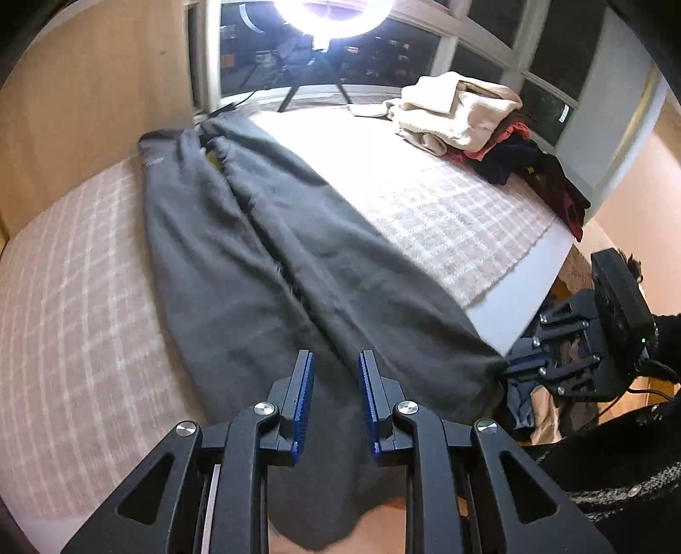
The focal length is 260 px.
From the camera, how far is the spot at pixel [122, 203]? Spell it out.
thirty-three centimetres
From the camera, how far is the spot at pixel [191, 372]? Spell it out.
nineteen centimetres
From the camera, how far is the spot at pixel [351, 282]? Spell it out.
twenty-six centimetres
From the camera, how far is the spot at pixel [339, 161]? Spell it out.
forty-one centimetres
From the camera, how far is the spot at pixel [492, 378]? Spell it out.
twenty-two centimetres
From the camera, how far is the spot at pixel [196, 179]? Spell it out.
thirty-one centimetres
